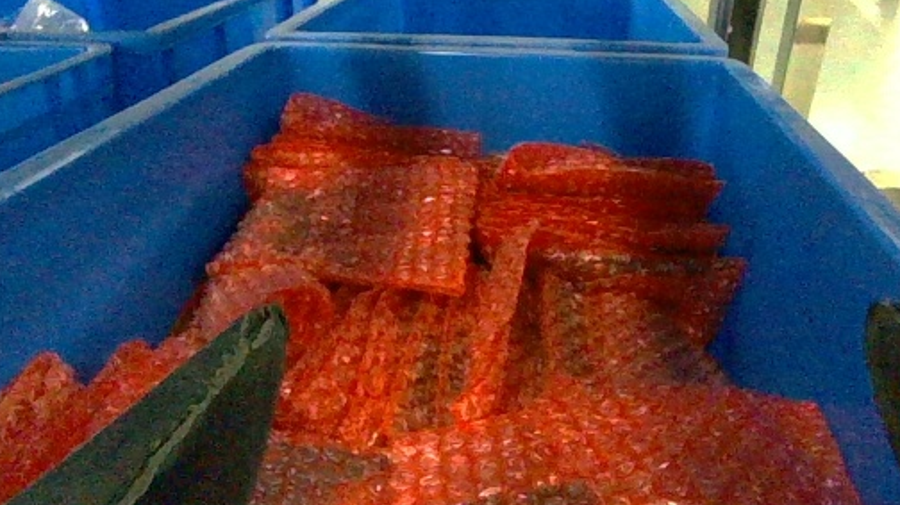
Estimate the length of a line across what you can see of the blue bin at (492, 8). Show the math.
Real size ~ 34.4 cm
Edge pixels: (323, 4), (692, 13)
Size in the image = sqrt((692 - 323)**2 + (13 - 4)**2) = 369 px
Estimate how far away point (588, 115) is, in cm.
51.9
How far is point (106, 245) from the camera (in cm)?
31.8
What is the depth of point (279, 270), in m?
0.353
